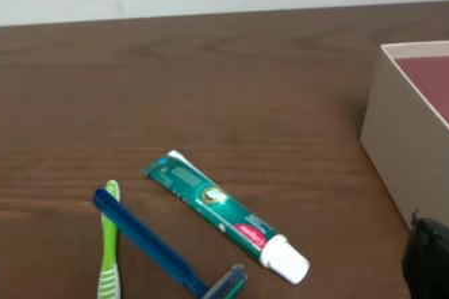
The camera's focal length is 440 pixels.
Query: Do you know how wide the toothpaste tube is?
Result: 21 millimeters
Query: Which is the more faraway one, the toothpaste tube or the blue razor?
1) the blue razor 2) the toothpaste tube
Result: 2
